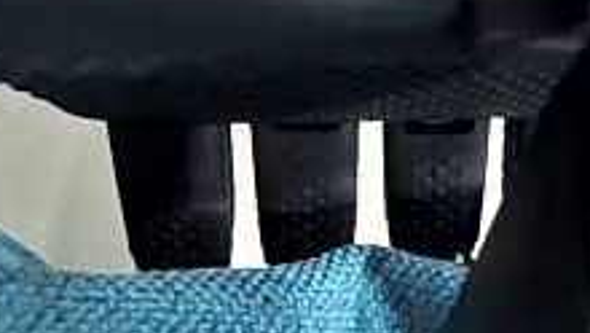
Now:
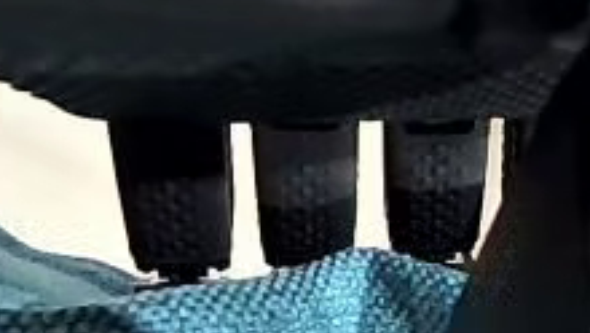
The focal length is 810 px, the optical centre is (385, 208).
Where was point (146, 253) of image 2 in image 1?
on the gripper
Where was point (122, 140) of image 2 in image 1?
on the gripper
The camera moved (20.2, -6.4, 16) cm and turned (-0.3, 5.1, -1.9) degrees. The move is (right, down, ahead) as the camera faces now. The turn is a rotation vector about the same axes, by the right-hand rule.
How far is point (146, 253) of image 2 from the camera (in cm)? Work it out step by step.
Same point in image 1: it moves with the camera, so can't triangulate
Depth ≈ 11.2 cm
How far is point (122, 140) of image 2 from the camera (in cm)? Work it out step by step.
Same point in image 1: it moves with the camera, so can't triangulate
Depth ≈ 10.2 cm
